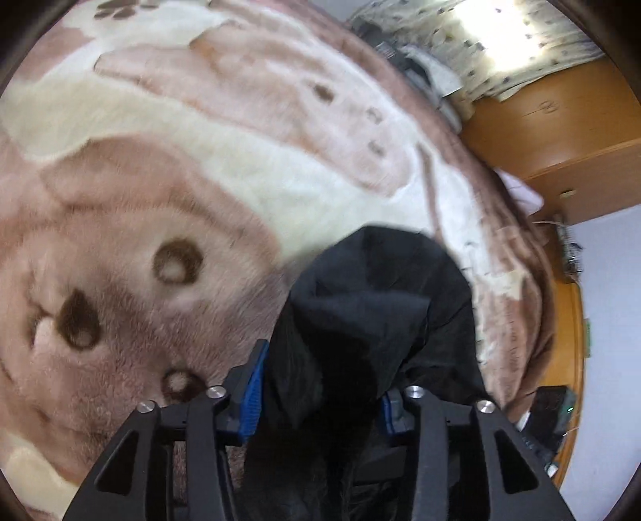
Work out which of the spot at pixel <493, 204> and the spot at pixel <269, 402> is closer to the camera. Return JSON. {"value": "spot at pixel <269, 402>"}
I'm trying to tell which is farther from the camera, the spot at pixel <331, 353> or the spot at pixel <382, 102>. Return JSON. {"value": "spot at pixel <382, 102>"}
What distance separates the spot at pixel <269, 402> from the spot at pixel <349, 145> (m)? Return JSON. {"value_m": 0.290}
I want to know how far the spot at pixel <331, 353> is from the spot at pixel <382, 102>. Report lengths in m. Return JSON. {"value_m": 0.487}
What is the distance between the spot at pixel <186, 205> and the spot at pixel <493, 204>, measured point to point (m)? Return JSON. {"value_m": 1.012}
